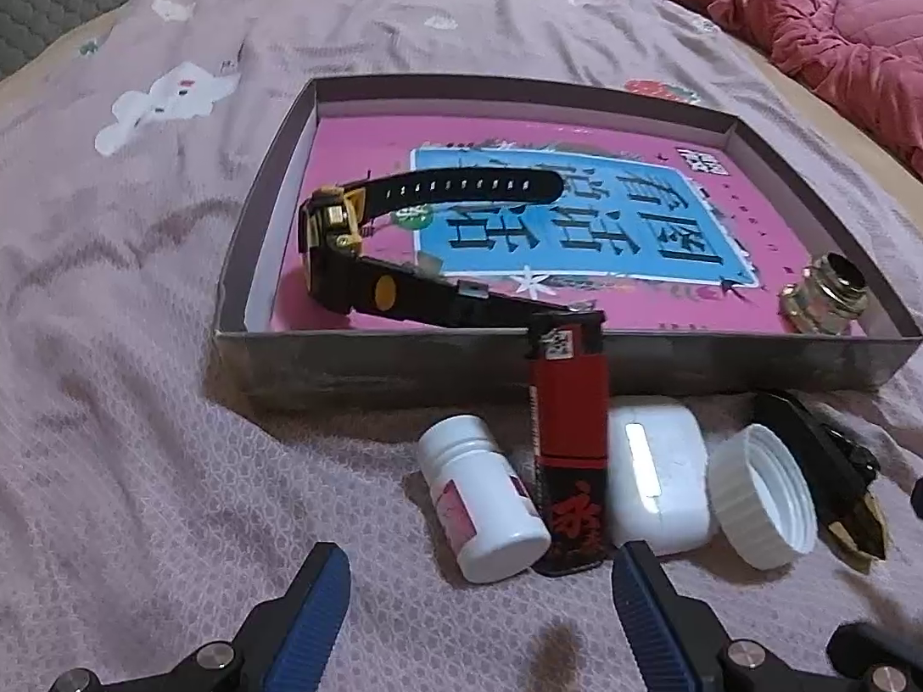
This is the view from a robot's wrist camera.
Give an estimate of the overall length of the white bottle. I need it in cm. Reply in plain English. About 5.2 cm.
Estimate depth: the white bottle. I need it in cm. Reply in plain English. I'd say 14.4 cm.
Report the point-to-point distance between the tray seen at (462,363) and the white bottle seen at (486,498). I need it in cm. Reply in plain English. They're about 4.3 cm apart.
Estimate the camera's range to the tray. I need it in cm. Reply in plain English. That's 16.1 cm.
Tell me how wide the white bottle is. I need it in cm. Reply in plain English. Roughly 2.6 cm.
